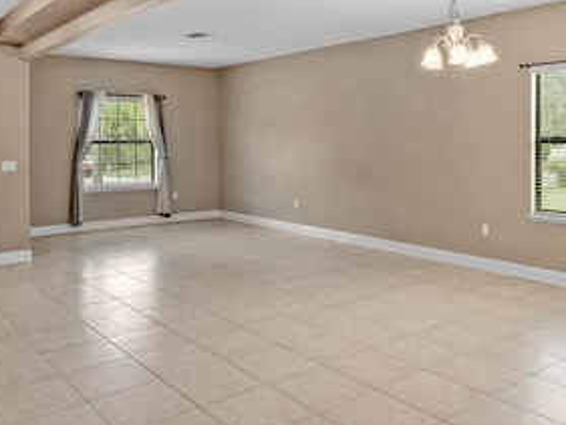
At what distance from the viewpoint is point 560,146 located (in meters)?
5.30

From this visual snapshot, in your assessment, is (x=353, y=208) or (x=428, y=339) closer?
(x=428, y=339)

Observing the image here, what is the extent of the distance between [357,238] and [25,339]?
4.40 meters

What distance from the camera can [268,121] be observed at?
28.4 feet

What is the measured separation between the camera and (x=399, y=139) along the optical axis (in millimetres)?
6741

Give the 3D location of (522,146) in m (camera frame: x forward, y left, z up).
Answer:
(5.51, -2.30, 0.65)

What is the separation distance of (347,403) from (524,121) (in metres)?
3.62

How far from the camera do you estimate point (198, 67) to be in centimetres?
936

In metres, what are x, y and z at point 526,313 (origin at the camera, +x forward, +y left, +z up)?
(4.57, -1.90, -0.77)

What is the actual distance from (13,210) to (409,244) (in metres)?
4.54

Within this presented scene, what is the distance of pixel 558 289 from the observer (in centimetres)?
525

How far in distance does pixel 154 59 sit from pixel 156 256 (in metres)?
3.32

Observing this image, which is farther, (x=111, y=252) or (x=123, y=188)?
(x=123, y=188)

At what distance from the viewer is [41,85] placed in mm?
7875

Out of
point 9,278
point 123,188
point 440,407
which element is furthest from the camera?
point 123,188

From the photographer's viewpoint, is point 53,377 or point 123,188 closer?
point 53,377

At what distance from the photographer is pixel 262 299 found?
5002 mm

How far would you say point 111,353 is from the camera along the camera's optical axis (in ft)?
12.3

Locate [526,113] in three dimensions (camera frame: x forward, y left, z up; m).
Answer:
(5.45, -2.32, 0.96)

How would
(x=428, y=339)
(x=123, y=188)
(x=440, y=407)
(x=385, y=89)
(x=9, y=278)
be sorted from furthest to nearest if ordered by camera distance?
(x=123, y=188) → (x=385, y=89) → (x=9, y=278) → (x=428, y=339) → (x=440, y=407)

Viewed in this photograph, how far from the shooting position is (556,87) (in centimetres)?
529

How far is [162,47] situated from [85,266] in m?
3.00

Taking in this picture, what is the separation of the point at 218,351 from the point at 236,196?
5816 mm
